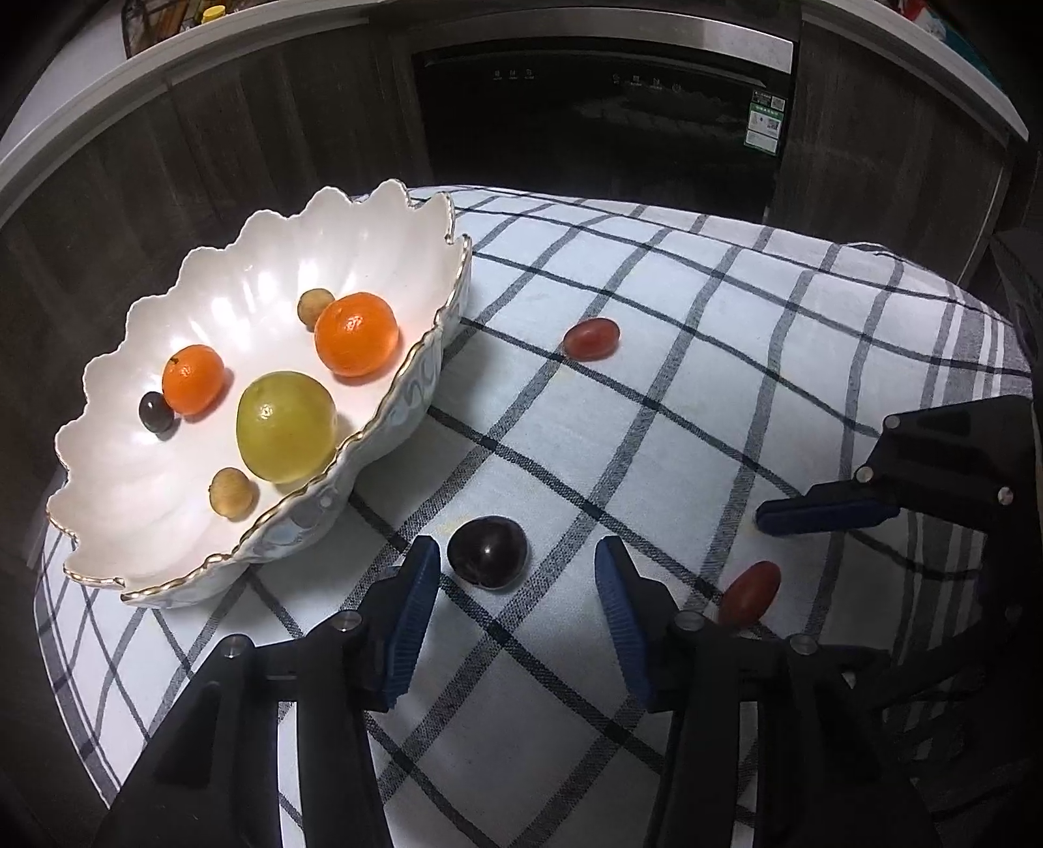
Check which of the white scalloped bowl and the checked tablecloth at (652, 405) is farther from the camera. Tell me briefly.
The white scalloped bowl, I'd say.
the depth at the green fruit? Tell me briefly.
13.9 cm.
What width must the gripper clear to close on the dark plum? Tell me briefly.
Looks like 2.7 cm.
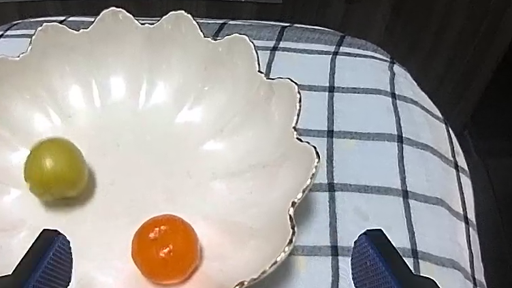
the depth at the orange? Tell me briefly.
25.0 cm.
What width must the gripper clear to close on the orange? Tell me briefly.
Looks like 4.5 cm.
